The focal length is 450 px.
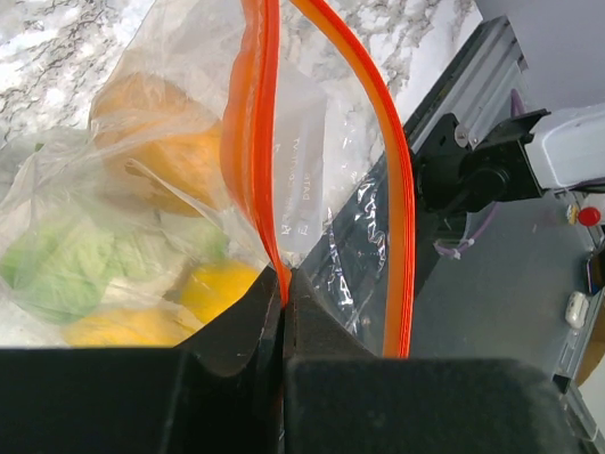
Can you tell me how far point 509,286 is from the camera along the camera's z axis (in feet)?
2.17

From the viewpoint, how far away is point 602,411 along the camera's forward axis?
2.10 metres

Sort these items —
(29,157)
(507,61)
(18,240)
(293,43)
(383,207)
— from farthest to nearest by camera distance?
(507,61) > (383,207) > (293,43) > (29,157) > (18,240)

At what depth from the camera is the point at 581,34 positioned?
60.6 cm

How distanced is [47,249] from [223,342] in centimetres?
19.2

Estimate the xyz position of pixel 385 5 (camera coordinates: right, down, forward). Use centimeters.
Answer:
(9.3, -24.9, 49.6)

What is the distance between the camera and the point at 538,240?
2.346 ft

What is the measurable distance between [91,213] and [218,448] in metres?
0.21

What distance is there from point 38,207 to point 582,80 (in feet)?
2.37

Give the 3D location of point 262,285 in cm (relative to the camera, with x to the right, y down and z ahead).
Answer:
(-1.1, 1.6, 12.1)

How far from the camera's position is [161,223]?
0.25 meters

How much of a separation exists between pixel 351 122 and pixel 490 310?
1.162 ft

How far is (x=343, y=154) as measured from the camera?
0.46 meters

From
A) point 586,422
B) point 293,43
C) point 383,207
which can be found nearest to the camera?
point 293,43

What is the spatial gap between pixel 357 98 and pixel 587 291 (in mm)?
645

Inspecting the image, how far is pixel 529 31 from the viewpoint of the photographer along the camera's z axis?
2.100ft

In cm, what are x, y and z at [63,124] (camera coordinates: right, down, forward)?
(-16.3, -6.9, 30.0)

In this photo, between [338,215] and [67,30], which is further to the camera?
[338,215]

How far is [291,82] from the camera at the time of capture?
415 millimetres

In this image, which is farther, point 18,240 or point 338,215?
point 338,215

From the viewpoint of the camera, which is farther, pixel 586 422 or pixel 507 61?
pixel 586 422

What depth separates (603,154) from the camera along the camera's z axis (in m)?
0.36

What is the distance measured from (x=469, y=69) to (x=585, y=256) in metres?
0.47
